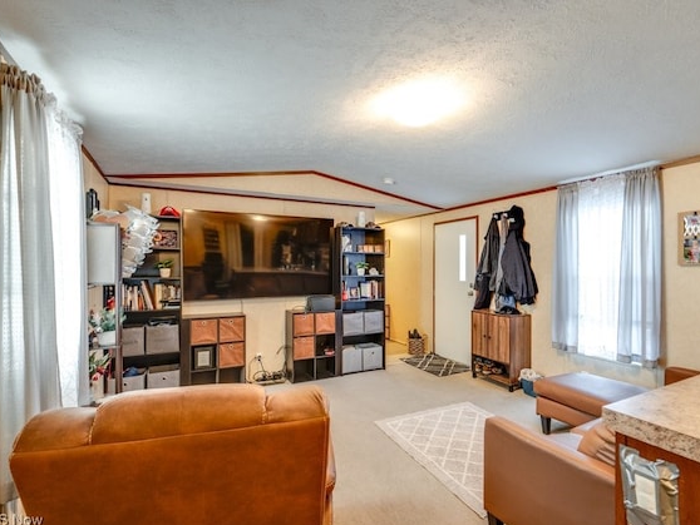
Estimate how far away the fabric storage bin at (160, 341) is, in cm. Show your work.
Edge pixels: (145, 338), (179, 338)
Physical size: about 33.7 cm
Size in pixels = 179 - 145 = 34 px
Focal length: about 370 px
Depth = focal length * physical size / size in pixels = 370 * 33.7 / 34 = 366.7 cm
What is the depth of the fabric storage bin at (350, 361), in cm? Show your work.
Edge pixels: (352, 345), (352, 373)
Physical size: about 35.0 cm
Size in pixels = 373 - 345 = 28 px
Depth = focal length * physical size / size in pixels = 370 * 35.0 / 28 = 462.5 cm
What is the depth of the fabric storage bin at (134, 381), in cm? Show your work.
Edge pixels: (134, 367), (134, 390)
Physical size: about 21.7 cm
Size in pixels = 390 - 367 = 23 px
Depth = focal length * physical size / size in pixels = 370 * 21.7 / 23 = 349.1 cm
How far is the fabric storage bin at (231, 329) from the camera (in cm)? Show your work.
Edge pixels: (218, 329), (245, 329)
Physical size: about 28.8 cm
Size in pixels = 245 - 218 = 27 px
Depth = focal length * physical size / size in pixels = 370 * 28.8 / 27 = 394.7 cm
